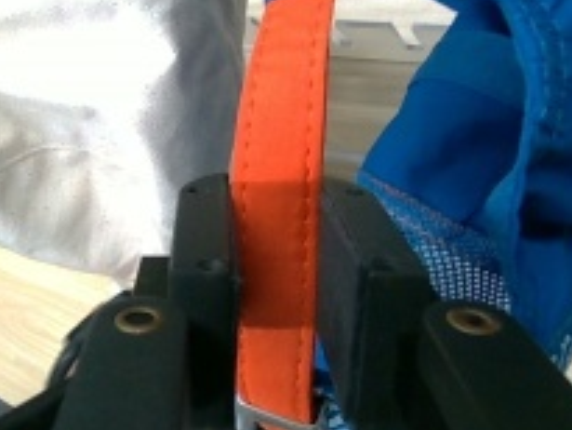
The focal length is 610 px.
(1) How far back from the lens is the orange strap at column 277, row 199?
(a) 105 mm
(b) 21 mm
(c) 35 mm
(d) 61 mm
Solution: (a)
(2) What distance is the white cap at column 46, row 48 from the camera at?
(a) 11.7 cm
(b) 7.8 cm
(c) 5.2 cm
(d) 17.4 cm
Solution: (d)
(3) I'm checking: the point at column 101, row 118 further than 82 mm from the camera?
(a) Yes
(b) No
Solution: (a)
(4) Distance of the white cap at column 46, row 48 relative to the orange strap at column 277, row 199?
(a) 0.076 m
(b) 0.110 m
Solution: (b)
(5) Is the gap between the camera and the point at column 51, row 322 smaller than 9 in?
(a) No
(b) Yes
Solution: (a)
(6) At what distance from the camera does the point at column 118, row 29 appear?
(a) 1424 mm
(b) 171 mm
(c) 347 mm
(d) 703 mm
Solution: (b)
